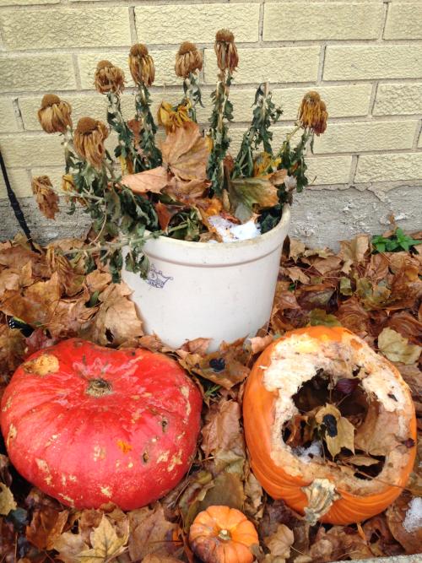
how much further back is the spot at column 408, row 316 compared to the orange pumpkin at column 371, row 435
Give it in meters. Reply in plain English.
0.31m behind.
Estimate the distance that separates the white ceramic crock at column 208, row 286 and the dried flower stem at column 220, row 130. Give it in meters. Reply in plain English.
~0.25m
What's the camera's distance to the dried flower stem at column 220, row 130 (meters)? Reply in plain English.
1.26m or so.
